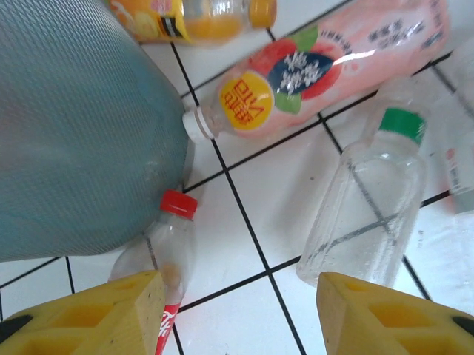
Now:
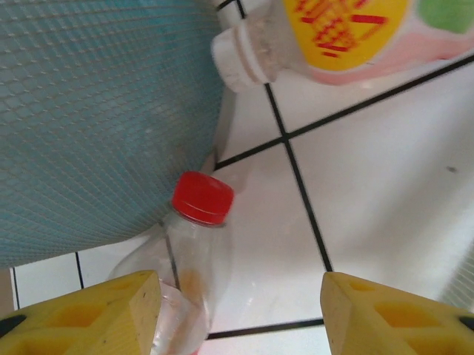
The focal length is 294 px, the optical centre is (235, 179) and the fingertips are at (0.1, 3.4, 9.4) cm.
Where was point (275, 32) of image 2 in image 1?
[215, 112]
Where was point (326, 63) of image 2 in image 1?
[242, 127]
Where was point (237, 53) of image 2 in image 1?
[196, 122]
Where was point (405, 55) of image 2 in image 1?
[276, 123]
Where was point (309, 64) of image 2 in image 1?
[234, 128]
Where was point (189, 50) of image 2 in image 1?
[170, 121]
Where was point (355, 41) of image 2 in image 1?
[252, 117]
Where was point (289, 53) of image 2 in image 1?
[223, 122]
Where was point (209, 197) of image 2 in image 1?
[184, 202]
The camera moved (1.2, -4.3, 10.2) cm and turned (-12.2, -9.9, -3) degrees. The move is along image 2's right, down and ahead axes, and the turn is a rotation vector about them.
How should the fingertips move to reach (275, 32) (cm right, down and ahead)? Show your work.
Same point in image 1: (215, 112)
Lens distortion: small
Corrected for the turn = (215, 112) rotated by (12.2, 9.9, 3) degrees = (272, 41)
Disparity in y = 41 − 32 = 9 px, too small to triangulate
Depth by eye ≈ 11.7 cm
Right of the camera = (x − centre x) × depth ÷ focal length = (275 − 235) × 11.7 ÷ 294 = 1.6 cm
Down from the camera = (y − centre y) × depth ÷ focal length = (32 − 179) × 11.7 ÷ 294 = -5.8 cm
From the fingertips = (right, down, depth) − fingertips = (1.6, -5.8, 11.7) − (0.1, 3.4, 9.4) = (1.5, -9.2, 2.3) cm
Is that point where the fingertips would close? no
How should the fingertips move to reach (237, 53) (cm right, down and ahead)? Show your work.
Same point in image 1: (196, 122)
Lens distortion: small
Corrected for the turn = (196, 122) rotated by (12.2, 9.9, 3) degrees = (251, 53)
Disparity in x = 251 − 237 = 14 px
Pixels from centre = 251 − 235 = 16 px
Depth = (focal length × move right − pixels from centre × move ahead) ÷ disparity = (294 × 1.2 − 16 × 10.2) ÷ 14 = (352.8 − 163.2) ÷ 14 = 189.6 ÷ 14 = 13.5 cm
Right of the camera = (x − centre x) × depth ÷ focal length = (237 − 235) × 13.5 ÷ 294 = 0.1 cm
Down from the camera = (y − centre y) × depth ÷ focal length = (53 − 179) × 13.5 ÷ 294 = -5.8 cm
From the fingertips = (right, down, depth) − fingertips = (0.1, -5.8, 13.5) − (0.1, 3.4, 9.4) = (0.0, -9.2, 4.1) cm
Is that point where the fingertips would close? no
